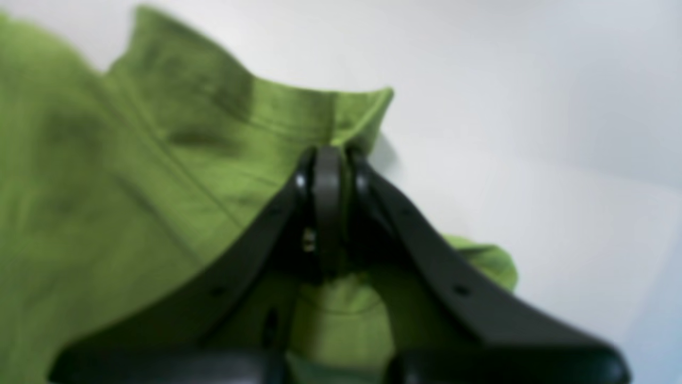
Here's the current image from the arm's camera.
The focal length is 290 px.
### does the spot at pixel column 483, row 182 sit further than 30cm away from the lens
No

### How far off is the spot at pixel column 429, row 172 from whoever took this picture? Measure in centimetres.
Approx. 13cm

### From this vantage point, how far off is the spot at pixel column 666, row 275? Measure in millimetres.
Approx. 147mm

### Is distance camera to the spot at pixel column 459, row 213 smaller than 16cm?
Yes

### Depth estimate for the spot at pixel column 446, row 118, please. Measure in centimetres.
Approx. 14cm

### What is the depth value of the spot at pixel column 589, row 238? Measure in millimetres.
Approx. 140mm

